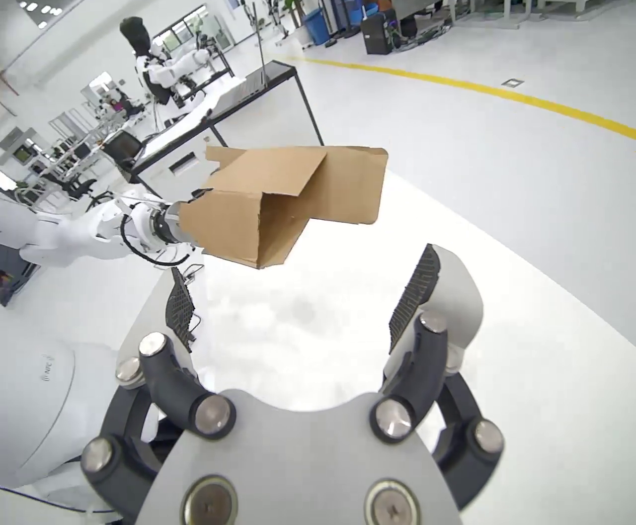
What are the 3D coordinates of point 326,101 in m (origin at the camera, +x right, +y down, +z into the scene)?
(0.246, -1.947, 2.817)

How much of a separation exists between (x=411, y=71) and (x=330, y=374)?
3188 mm

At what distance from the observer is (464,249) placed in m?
0.41

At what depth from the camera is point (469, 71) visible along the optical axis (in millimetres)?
1926

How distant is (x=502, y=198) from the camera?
1159 millimetres

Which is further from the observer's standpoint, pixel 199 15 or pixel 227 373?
pixel 199 15

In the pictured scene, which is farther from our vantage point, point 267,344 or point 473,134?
point 473,134

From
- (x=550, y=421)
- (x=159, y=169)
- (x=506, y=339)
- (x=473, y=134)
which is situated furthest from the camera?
(x=473, y=134)

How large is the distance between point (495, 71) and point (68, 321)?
4423 mm

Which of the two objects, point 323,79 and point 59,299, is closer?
point 59,299

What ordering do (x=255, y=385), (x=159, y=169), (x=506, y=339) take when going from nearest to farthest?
1. (x=506, y=339)
2. (x=255, y=385)
3. (x=159, y=169)

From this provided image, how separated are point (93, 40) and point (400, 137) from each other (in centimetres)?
601.4

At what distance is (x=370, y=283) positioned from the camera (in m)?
0.46

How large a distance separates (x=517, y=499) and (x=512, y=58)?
9.715ft

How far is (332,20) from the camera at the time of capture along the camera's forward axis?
3.91 metres

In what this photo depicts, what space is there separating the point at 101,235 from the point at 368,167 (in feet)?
1.49

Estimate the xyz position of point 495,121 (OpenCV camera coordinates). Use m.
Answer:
(1.266, -0.930, 1.461)

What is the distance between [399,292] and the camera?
1.394 feet

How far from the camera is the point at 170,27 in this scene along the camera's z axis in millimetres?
4115

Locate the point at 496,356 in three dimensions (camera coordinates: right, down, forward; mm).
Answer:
(263, 133, 310)

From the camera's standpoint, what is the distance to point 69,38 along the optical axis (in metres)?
3.70

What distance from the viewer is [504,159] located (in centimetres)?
126.9

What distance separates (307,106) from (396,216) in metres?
0.69
